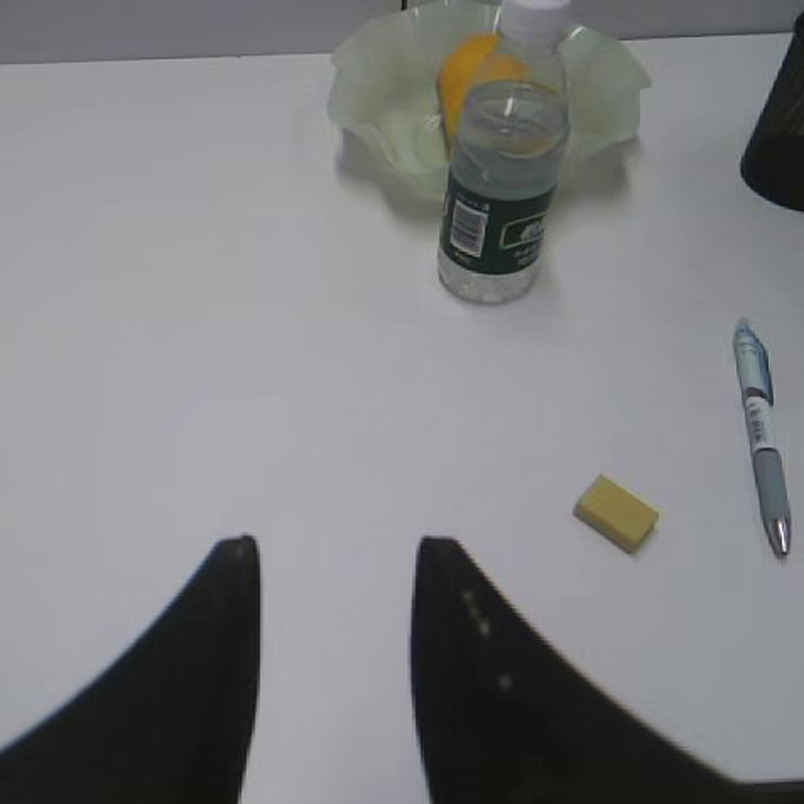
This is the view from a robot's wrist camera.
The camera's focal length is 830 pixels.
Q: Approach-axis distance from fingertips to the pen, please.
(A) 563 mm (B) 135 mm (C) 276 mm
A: (C) 276 mm
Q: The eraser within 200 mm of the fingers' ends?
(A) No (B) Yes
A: (A) No
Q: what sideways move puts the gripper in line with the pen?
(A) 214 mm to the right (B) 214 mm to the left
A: (A) 214 mm to the right
